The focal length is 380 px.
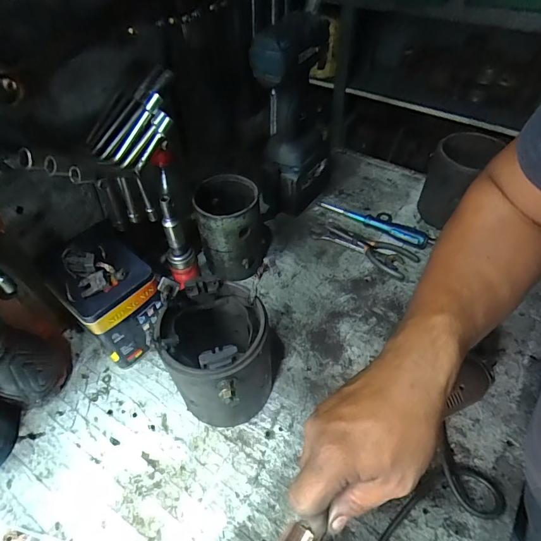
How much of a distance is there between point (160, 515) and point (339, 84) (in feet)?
6.547

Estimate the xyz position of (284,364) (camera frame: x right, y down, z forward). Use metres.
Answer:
(0.018, 0.124, 0.504)

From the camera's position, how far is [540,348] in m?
0.508

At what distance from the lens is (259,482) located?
41.6 centimetres

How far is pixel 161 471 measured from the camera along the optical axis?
0.425 meters

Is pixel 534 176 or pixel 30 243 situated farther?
pixel 30 243

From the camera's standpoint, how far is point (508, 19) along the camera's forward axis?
1.311 metres

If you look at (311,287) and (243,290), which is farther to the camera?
(311,287)

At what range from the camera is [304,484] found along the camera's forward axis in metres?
0.265

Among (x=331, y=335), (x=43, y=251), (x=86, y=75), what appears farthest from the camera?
(x=331, y=335)

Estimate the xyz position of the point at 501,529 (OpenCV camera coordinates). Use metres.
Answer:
(0.231, 0.260, 0.383)

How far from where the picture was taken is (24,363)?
0.420 metres

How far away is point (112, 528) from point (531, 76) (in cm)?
164.0

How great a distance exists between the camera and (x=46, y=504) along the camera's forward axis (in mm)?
407

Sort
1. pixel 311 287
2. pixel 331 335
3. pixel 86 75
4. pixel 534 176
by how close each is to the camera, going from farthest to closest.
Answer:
pixel 311 287 → pixel 331 335 → pixel 86 75 → pixel 534 176

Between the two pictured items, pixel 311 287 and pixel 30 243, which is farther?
pixel 311 287

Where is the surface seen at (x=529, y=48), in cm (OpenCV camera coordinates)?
(85.5, -73.2, 126.3)

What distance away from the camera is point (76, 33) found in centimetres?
36.1

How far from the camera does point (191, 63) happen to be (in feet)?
1.840

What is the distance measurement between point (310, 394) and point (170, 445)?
0.174 meters

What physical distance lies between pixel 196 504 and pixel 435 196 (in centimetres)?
57.0

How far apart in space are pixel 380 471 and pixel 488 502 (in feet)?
0.742

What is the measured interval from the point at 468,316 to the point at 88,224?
451 mm
